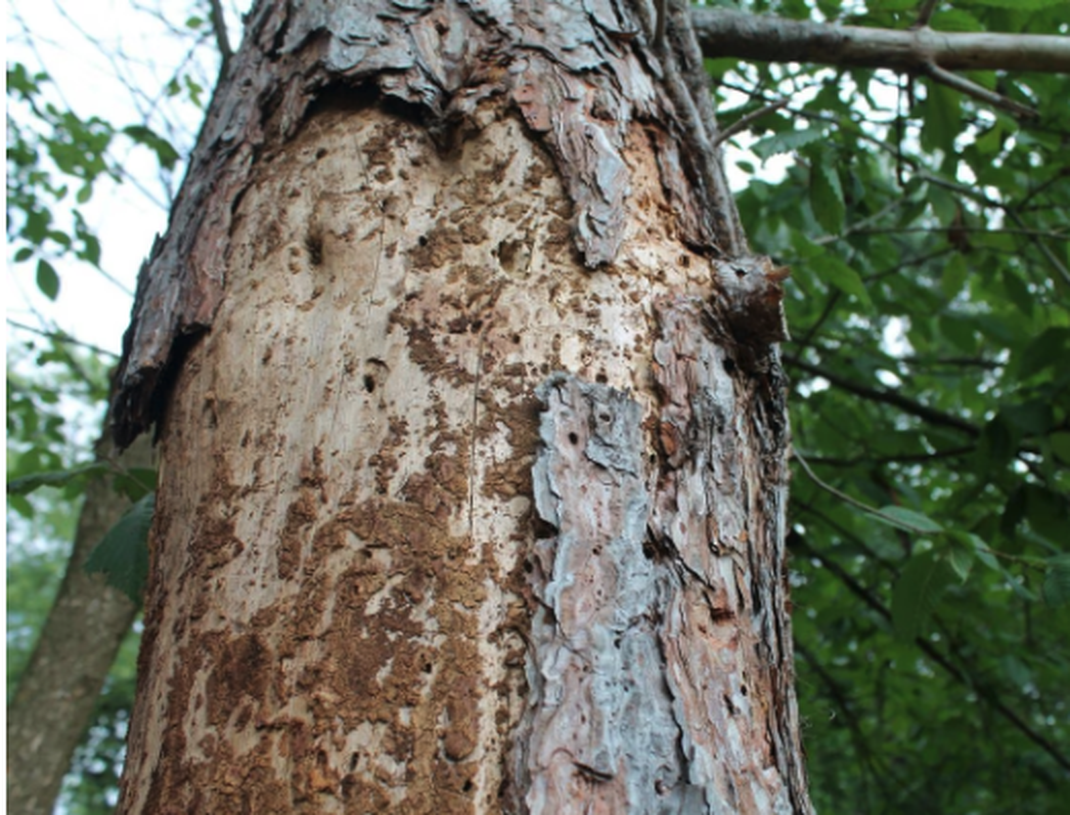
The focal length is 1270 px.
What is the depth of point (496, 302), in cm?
63.3
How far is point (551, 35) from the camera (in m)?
0.71
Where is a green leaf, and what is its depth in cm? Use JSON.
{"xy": [125, 549], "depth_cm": 77.4}
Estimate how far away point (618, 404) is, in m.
0.61
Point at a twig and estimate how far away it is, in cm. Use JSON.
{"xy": [886, 398], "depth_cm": 126.7}
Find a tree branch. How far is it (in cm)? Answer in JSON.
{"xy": [978, 91], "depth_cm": 88.1}
